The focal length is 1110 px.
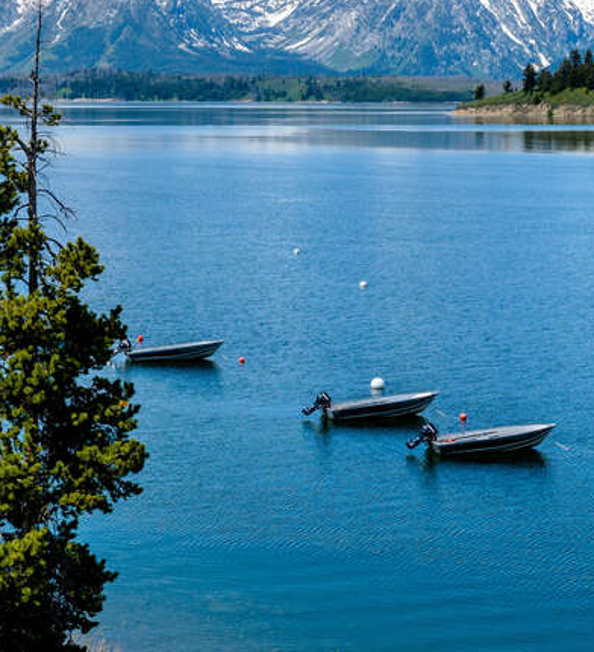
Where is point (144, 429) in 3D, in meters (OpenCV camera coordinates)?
(-10.33, 6.86, 76.14)

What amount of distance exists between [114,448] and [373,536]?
2646 centimetres

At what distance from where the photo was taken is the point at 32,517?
3624 cm

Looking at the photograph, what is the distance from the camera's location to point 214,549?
56820 millimetres

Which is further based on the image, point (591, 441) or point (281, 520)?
point (591, 441)

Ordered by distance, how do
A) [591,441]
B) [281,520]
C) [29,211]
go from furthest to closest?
[591,441]
[281,520]
[29,211]

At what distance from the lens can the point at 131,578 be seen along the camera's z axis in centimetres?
5372

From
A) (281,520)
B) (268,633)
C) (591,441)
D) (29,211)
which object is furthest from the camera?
(591,441)

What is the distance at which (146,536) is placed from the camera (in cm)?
5863

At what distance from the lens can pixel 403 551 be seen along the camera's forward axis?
5747 centimetres

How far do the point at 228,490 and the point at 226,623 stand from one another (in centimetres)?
1621

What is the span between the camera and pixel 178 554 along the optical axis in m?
56.3

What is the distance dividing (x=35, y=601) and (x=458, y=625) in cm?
2042

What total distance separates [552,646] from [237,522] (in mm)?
18981

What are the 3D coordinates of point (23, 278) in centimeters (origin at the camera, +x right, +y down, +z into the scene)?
(-900, -157, 3621)

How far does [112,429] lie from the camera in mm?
36645

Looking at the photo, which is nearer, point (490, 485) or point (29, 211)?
point (29, 211)

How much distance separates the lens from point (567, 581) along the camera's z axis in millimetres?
53799

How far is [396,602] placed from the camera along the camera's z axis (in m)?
51.3

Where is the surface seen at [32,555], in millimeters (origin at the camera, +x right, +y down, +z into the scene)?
(-8167, 6967, 35096)

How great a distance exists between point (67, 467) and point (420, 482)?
1407 inches

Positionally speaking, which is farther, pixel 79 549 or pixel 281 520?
pixel 281 520

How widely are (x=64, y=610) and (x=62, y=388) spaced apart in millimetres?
7019
